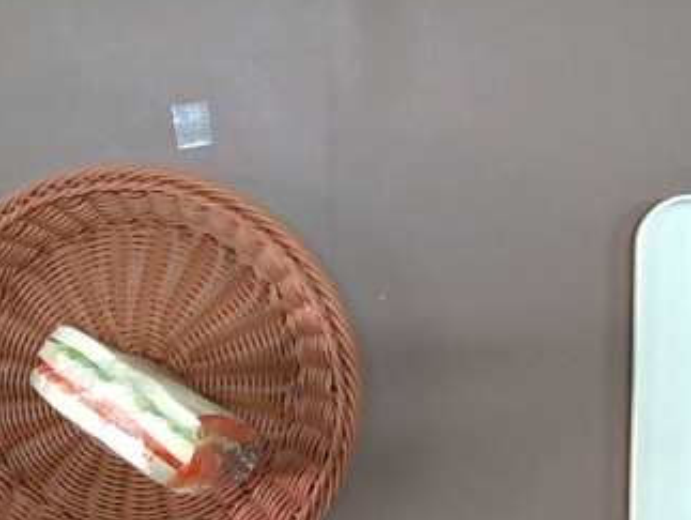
Relative to the camera, is the sandwich located at column 140, row 409 nearer than the surface at column 546, row 322? (Y/N) Answer: Y.
Please verify whether the lens is less than 90 cm from the surface at column 567, row 116. (Y/N) Answer: Y.
In this picture, how far from the camera is the surface at column 3, row 514, in cm? Digits only. Answer: 53.2
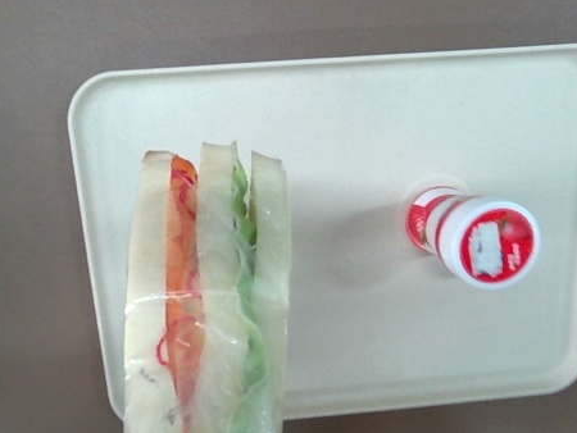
Relative to the camera, is the tray located at column 371, row 113 nearer than the sandwich located at column 204, row 346? (Y/N) Answer: N.
Please verify whether the lens is less than 90 cm from the surface at column 91, row 313. (Y/N) Answer: Y.
In this picture, how far from the camera is the surface at column 40, row 268, in cm? Digits only. Answer: 34.6
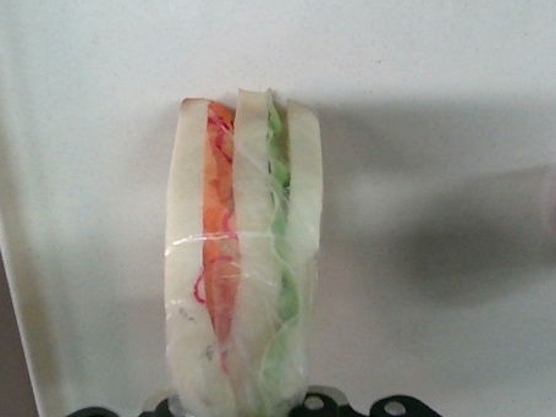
Relative to the camera, is the surface at column 365, row 6 nearer than the surface at column 278, row 360? (Y/N) Answer: N.
Please verify whether the lens is less than 20 cm from the sandwich located at column 241, row 283. (Y/N) Answer: Y.
In this picture, how far from the camera is the surface at column 54, row 184, in cm? Digits only. Answer: 19.9
